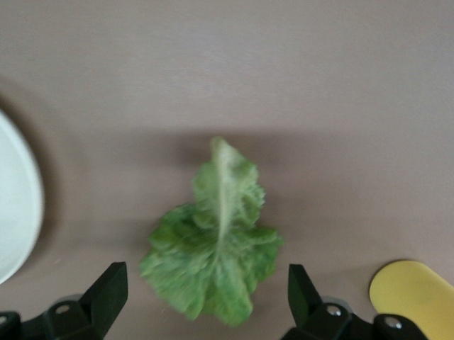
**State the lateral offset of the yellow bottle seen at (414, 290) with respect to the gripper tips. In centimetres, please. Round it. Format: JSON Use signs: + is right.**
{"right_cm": 17}

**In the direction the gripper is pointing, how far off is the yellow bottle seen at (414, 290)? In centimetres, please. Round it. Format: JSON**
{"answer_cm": 6}

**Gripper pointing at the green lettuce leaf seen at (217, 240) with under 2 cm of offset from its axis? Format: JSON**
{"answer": true}

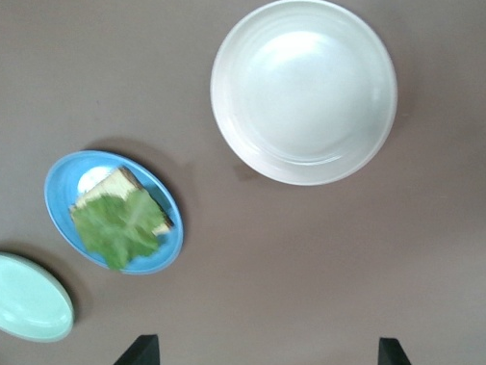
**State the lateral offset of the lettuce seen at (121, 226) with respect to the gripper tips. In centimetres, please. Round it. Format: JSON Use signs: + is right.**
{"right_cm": -23}

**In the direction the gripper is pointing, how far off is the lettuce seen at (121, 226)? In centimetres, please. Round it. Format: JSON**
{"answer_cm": 36}

